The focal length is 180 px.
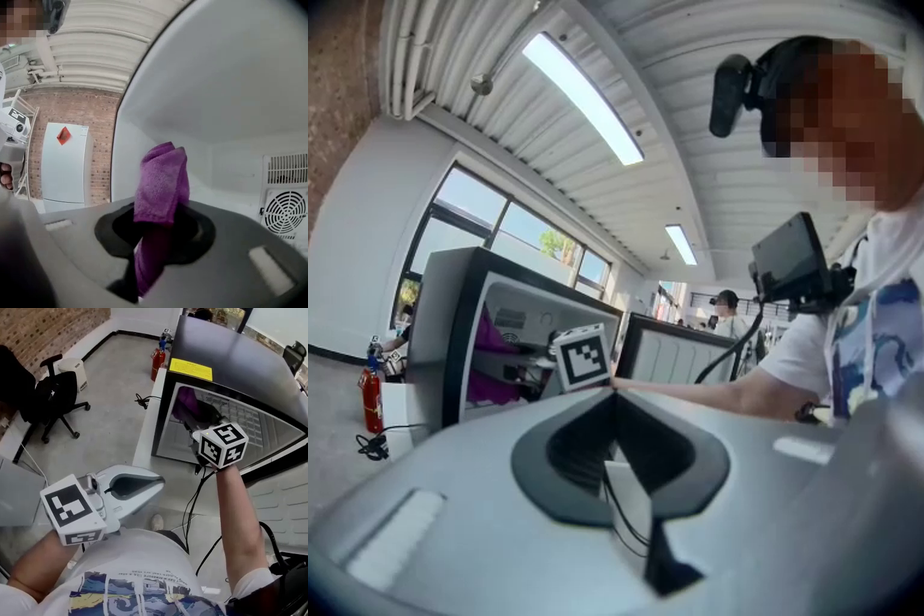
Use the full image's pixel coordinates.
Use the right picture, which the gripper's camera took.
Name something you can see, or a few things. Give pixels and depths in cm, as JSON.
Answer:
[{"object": "cloth", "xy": [490, 342], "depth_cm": 20.8}, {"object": "fridge", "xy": [454, 324], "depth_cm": 14.4}]

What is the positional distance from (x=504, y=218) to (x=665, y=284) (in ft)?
11.624

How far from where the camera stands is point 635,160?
121.0cm

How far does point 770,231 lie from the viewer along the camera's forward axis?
75.64 inches

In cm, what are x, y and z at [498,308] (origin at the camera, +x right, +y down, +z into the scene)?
(-27.2, 0.3, 37.6)

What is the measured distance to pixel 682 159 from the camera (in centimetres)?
125.6

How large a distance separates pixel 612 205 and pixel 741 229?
6.167 feet

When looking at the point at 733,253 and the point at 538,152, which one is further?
the point at 733,253

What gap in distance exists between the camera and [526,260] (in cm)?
261.5

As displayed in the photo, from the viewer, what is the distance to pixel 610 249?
3.639 metres

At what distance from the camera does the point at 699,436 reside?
0.059 meters

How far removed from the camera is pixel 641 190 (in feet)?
6.597

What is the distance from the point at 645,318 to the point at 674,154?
1536 mm

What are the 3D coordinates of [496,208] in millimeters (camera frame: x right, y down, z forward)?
(-1645, -1365, 2021)

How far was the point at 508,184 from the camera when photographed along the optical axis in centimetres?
189.7

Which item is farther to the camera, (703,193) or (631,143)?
(703,193)

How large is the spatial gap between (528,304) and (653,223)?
273.0 cm

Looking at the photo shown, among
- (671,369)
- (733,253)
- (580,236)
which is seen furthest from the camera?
(580,236)
